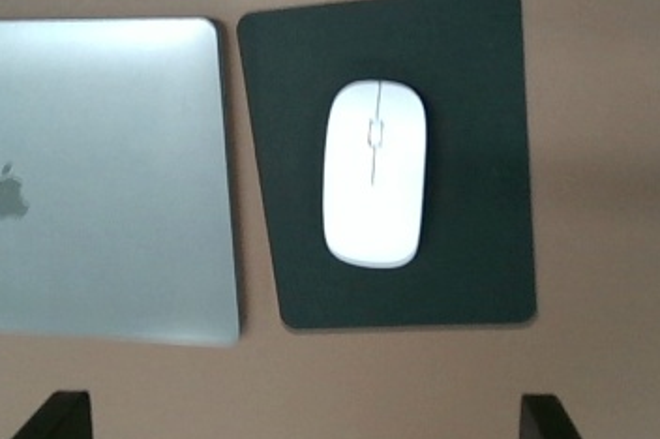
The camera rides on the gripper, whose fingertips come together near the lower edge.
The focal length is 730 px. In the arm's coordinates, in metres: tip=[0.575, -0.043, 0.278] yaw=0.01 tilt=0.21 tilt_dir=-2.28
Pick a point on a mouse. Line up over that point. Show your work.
Mouse: pixel (375, 171)
Spot straight below the gripper: (397, 153)
Gap right in the picture ≈ -0.012 m
Gap up in the picture ≈ -0.011 m
Picture right, in the arm's axes = (cos(yaw), sin(yaw)) = (cos(0.01), sin(0.01)) = (1.000, 0.010)
Picture up, in the arm's axes = (-sin(yaw), cos(yaw)) = (-0.010, 1.000)
Move = gap right * picture right + gap up * picture up = -0.012 * (1.000, 0.010) + (-0.011) * (-0.010, 1.000) = (-0.012, -0.011) m
New position = tip + move = (0.575, -0.043) + (-0.012, -0.011) = (0.563, -0.054) m
Length of the move = sqrt((-0.012)^2 + (-0.011)^2) = 0.016 m
Lined up before the move (within 0.02 m)? 0.016 < 0.02, so yes
